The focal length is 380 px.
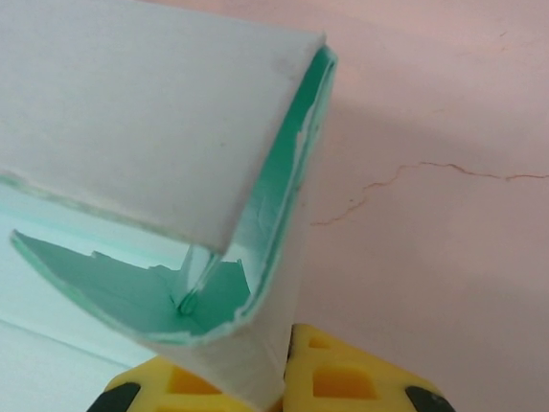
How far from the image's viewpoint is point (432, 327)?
0.149 meters

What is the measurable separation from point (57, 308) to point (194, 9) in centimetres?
20.2

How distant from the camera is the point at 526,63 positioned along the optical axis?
215mm

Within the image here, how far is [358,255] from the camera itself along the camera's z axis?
0.164 metres

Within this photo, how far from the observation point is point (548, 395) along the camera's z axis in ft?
0.450

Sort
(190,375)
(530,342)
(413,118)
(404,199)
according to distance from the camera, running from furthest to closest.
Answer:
(413,118) > (404,199) > (530,342) > (190,375)

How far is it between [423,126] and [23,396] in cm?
21.5

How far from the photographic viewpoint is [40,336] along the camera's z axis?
150mm

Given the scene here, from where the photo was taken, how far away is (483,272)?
15.9 cm

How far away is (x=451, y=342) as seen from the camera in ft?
0.481

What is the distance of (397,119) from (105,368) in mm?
179

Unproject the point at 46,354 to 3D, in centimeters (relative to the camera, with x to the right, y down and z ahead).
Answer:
(-9.2, 5.9, 14.7)

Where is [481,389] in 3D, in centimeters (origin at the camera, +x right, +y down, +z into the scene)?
(7.6, 6.8, 13.9)

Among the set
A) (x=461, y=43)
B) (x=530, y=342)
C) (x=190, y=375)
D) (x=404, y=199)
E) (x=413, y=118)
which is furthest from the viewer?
(x=461, y=43)

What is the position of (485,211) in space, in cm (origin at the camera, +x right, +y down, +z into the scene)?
(9.6, 0.2, 17.3)

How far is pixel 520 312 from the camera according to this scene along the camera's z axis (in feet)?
0.496

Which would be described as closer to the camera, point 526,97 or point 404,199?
point 404,199

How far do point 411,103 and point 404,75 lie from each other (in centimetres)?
2.1

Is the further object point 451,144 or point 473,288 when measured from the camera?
point 451,144

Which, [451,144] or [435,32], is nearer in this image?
[451,144]

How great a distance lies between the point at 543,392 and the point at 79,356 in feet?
0.580

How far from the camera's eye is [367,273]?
0.160 meters

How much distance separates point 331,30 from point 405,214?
0.130 metres
